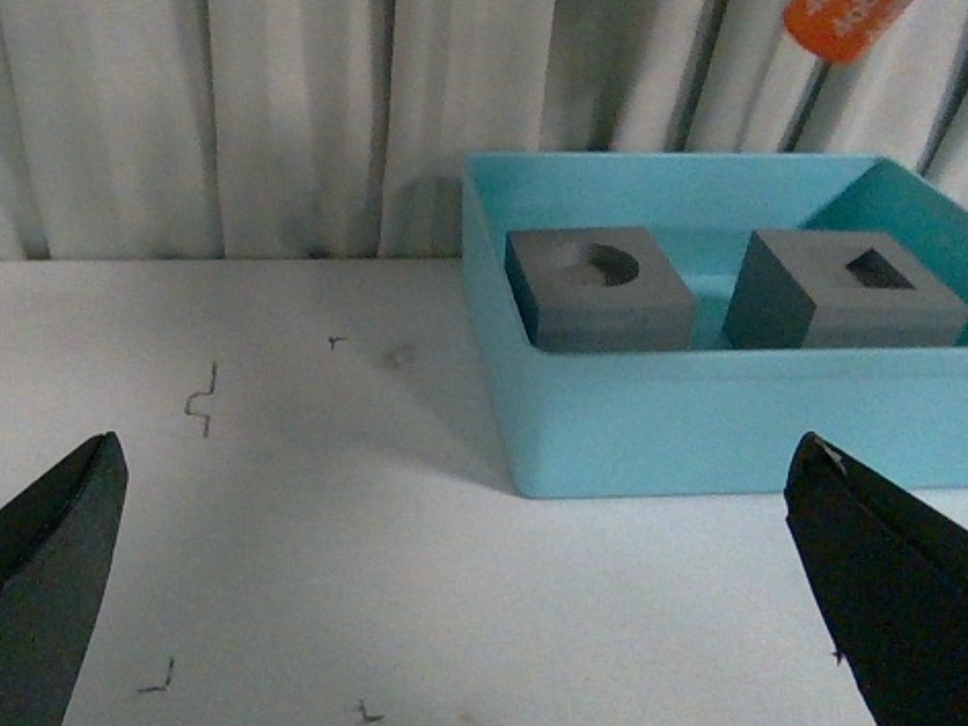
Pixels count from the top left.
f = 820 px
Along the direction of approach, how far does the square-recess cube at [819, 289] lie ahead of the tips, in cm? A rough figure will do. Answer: 31
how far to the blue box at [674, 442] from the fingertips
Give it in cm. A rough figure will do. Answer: 35
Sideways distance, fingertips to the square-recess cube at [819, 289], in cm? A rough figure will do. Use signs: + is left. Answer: -25
